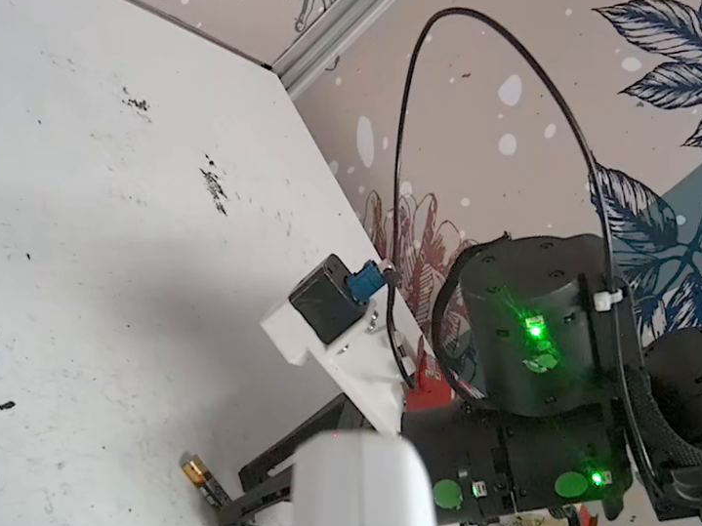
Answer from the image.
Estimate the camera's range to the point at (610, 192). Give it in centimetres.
75.4 centimetres

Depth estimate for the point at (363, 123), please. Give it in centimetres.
90.8 centimetres

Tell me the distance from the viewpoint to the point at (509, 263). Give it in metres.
0.301 metres

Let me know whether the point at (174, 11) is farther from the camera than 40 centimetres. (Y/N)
Y

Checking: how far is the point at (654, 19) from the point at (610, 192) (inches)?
7.1 inches

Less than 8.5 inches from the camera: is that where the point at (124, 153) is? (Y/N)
N

